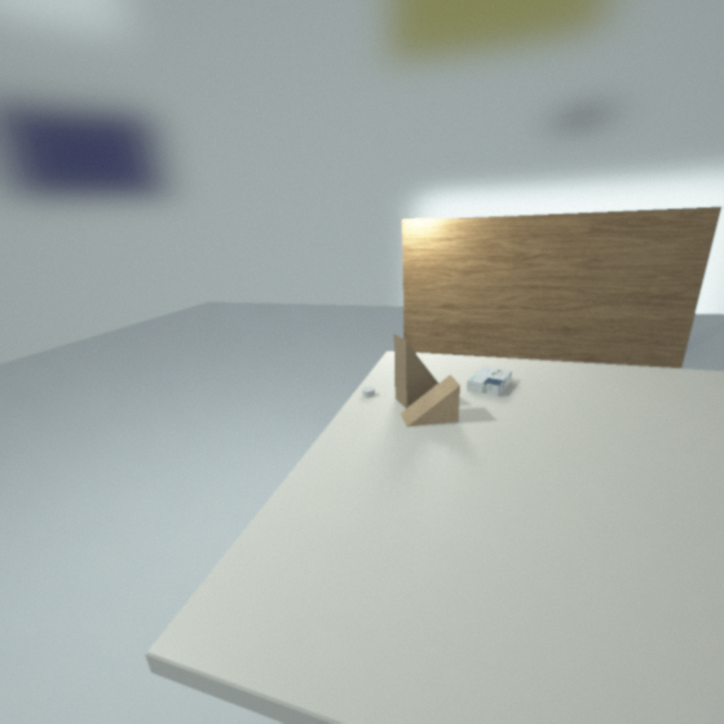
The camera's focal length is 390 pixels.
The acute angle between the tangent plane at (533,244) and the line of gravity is 0°.
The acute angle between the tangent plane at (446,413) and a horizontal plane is 90°.
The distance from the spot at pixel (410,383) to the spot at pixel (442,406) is 9.4 centimetres.
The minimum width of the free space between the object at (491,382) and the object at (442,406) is 11.1 centimetres.
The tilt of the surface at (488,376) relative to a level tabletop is 1°.
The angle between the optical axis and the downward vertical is 70°.
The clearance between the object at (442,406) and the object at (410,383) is 1.9 centimetres.
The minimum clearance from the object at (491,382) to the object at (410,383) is 5.8 centimetres.
